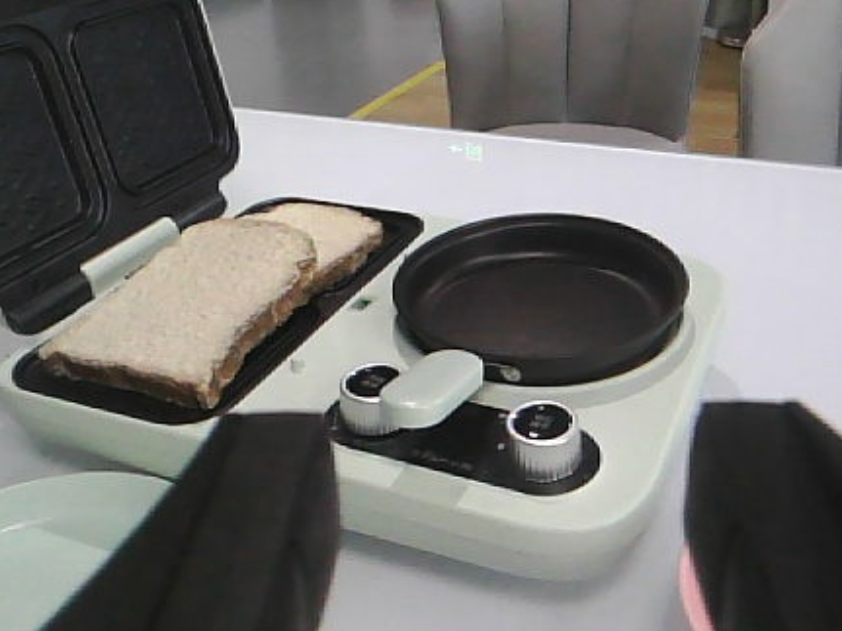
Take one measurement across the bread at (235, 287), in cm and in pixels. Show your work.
Physical size ≈ 13.1 cm
Edge pixels: (115, 386), (301, 234)
Size in the image = √((301 - 115)² + (386 - 234)²) = 240 px
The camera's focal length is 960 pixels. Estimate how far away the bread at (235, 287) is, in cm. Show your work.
Distance from the camera = focal length · physical size / size in the image = 960 · 13.1 / 240 = 52.4 cm
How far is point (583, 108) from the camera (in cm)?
185.7
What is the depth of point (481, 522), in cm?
40.0
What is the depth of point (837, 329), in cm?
62.3
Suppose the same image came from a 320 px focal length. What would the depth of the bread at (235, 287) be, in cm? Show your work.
Distance from the camera = focal length · physical size / size in the image = 320 · 13.1 / 240 = 17.5 cm
